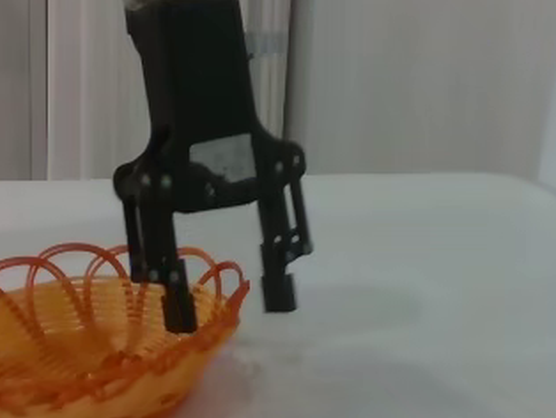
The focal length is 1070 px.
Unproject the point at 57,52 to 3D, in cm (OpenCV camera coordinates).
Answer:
(-35.2, -25.0, 172.2)

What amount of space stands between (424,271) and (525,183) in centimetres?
26.6

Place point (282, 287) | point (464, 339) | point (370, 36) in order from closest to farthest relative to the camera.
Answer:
point (282, 287) → point (464, 339) → point (370, 36)

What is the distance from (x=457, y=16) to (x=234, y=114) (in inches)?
34.64

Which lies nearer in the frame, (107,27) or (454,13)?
(454,13)

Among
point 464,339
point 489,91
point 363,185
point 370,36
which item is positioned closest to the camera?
point 464,339

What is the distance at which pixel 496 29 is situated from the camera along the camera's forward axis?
116.5cm

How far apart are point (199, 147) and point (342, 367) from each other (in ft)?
0.50

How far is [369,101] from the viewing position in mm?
1519

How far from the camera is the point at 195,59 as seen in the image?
1.348 ft

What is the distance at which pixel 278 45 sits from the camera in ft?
5.99

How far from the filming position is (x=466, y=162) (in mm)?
1243

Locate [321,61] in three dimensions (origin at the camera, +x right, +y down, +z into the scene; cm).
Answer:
(6.9, -23.4, 170.6)

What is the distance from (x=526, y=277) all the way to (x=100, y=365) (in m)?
0.29

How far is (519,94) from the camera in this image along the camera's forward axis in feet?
3.69

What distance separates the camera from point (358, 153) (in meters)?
1.56

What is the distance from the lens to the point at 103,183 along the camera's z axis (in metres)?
0.81

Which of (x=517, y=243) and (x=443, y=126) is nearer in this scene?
(x=517, y=243)

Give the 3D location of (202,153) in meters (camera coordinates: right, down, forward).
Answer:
(-0.029, -0.022, 0.419)

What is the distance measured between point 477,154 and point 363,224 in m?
0.51

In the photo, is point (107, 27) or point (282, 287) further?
point (107, 27)

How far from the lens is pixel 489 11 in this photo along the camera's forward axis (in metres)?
1.18

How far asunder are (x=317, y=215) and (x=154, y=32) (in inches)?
14.47
